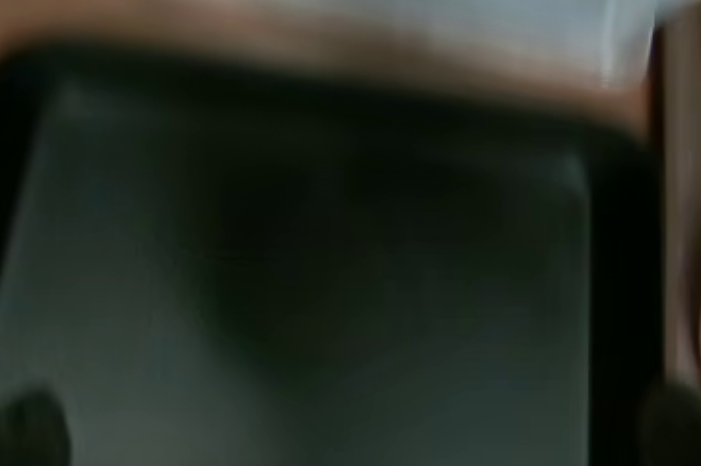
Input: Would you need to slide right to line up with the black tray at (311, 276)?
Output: no
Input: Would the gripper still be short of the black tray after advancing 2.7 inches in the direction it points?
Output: yes
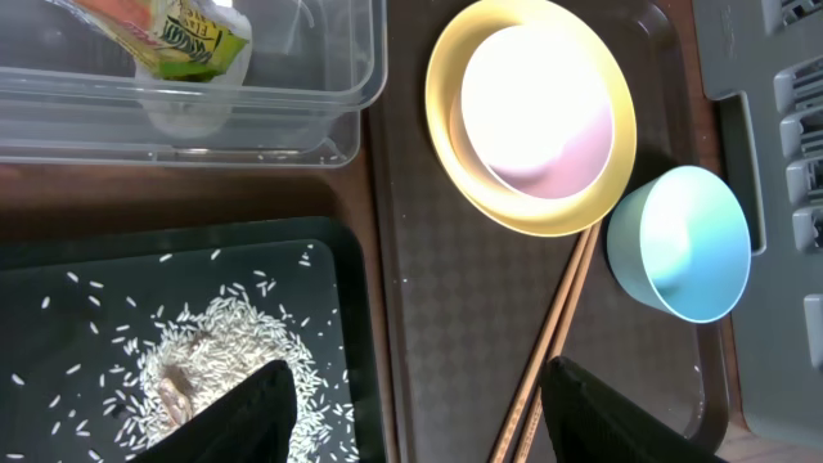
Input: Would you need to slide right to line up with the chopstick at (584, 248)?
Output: yes
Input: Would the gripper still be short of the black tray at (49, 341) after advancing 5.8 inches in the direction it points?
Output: no
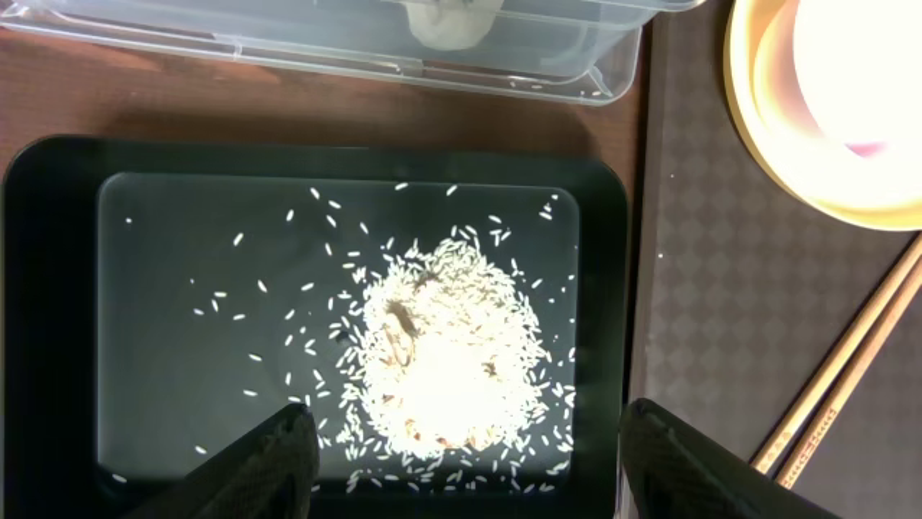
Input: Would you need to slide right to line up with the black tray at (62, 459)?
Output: no
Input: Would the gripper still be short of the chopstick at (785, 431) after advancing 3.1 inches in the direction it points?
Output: yes
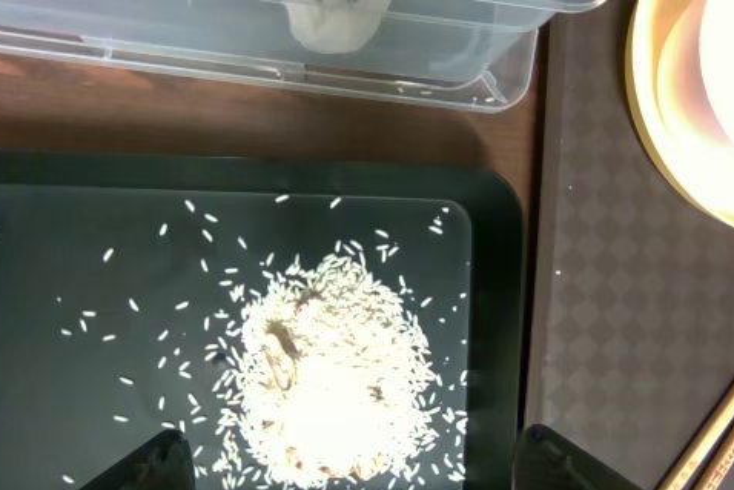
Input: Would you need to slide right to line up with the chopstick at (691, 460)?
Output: yes
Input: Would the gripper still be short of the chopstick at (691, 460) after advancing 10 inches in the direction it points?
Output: no
